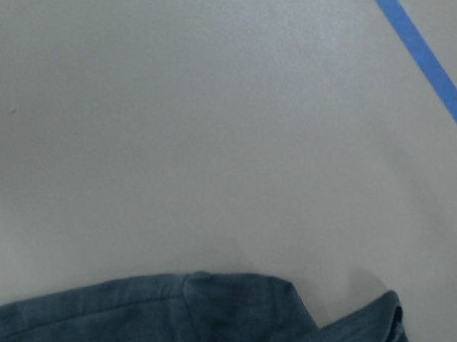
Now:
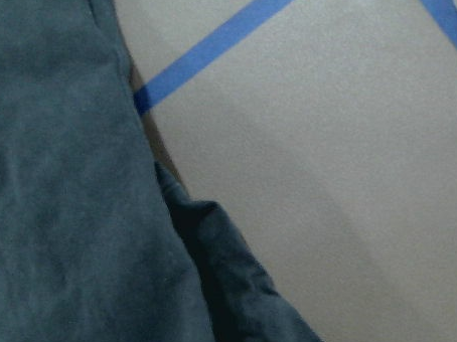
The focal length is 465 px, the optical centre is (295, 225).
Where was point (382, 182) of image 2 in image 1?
out of view
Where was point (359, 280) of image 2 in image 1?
out of view
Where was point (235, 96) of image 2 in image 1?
out of view
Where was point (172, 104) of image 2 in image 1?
out of view
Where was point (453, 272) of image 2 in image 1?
out of view
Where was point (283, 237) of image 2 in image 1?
out of view
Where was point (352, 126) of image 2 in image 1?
out of view
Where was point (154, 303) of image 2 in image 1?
out of view
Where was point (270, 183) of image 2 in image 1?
out of view
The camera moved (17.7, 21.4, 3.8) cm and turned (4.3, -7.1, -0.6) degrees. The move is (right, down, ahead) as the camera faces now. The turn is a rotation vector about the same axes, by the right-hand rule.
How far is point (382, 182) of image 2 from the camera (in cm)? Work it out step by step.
Same point in image 1: out of view, so can't triangulate
Depth ≈ 15.9 cm
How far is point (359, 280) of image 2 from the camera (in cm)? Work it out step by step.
Same point in image 1: out of view, so can't triangulate
Depth ≈ 15.8 cm
